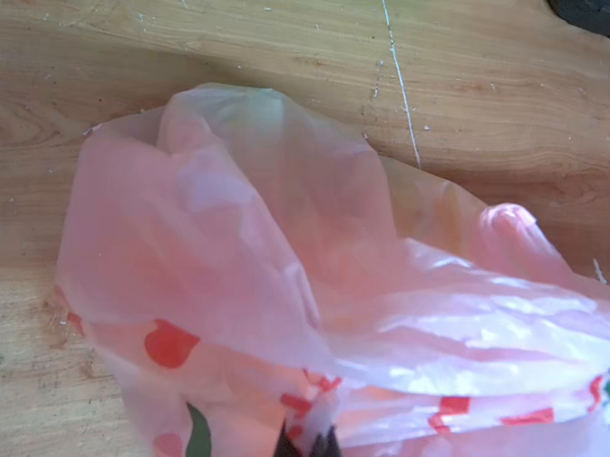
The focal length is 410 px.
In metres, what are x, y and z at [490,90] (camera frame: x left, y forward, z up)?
(-0.158, 0.344, 0.111)

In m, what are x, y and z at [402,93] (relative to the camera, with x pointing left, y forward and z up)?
(-0.076, 0.314, 0.099)

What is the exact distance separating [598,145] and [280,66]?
12.08 inches

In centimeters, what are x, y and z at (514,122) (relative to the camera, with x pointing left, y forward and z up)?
(-17.9, 34.8, 8.6)

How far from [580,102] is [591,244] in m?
0.126

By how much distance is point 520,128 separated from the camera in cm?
34.8

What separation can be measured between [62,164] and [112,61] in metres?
0.066

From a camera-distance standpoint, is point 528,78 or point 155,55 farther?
point 528,78

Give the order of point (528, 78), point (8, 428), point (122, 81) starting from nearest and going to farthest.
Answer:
point (8, 428) → point (122, 81) → point (528, 78)

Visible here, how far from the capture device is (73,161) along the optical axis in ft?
0.757

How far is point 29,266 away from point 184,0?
0.589 feet

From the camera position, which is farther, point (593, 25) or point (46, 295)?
point (593, 25)

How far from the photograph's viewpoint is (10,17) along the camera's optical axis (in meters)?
0.229

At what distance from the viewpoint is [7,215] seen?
0.217 metres

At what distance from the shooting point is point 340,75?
0.975 ft

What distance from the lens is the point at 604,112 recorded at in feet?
1.277

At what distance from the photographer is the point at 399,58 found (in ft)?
1.042

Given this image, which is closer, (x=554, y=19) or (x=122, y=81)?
(x=122, y=81)

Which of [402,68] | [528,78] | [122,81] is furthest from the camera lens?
[528,78]

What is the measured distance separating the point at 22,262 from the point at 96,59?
0.384 ft

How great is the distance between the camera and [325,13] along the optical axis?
301mm

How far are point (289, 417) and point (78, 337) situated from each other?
17.6cm

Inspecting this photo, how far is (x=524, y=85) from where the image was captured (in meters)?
0.359
